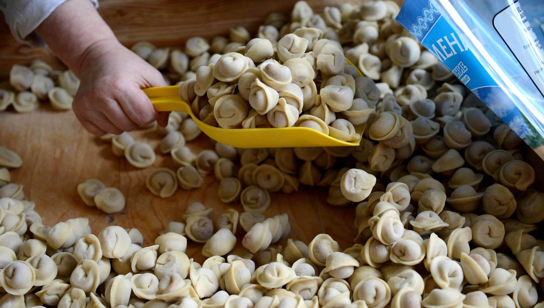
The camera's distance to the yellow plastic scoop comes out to 73.0 centimetres.
